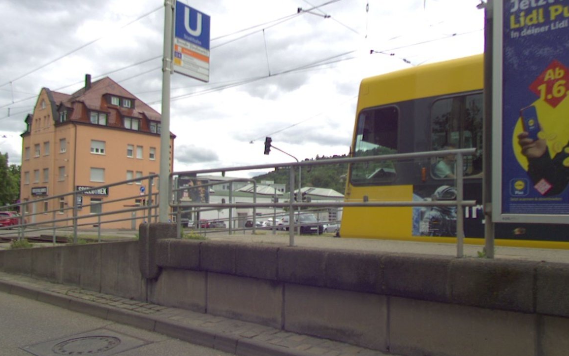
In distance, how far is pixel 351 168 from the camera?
7.69m

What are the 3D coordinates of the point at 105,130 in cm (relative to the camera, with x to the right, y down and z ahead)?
(-2137, -541, 5770)

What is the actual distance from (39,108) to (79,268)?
60.5 meters

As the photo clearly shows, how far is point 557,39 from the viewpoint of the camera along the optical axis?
12.6 feet

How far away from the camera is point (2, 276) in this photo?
845 cm

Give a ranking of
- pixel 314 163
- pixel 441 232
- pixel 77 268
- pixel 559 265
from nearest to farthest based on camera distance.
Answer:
pixel 559 265
pixel 314 163
pixel 441 232
pixel 77 268

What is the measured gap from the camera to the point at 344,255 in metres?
4.59

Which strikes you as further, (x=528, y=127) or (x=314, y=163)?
(x=314, y=163)

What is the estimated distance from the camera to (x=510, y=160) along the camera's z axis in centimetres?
397

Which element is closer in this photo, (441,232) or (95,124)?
(441,232)

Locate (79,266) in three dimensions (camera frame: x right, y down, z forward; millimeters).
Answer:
(-3320, 1377, 7714)

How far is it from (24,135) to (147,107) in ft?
55.4

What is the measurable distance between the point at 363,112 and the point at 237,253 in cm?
336

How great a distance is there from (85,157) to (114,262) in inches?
2082

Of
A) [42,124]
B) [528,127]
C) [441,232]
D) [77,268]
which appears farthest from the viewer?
[42,124]

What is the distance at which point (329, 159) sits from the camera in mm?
5124

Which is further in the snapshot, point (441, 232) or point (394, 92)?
point (394, 92)

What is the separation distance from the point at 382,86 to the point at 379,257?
12.5ft

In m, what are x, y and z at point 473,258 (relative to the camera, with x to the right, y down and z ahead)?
(1.46, 0.61, 3.87)

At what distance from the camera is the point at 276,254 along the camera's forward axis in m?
5.07

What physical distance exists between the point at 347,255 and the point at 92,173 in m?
56.8

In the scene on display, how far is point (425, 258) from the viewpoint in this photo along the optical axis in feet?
13.6

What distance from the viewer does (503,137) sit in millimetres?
3943
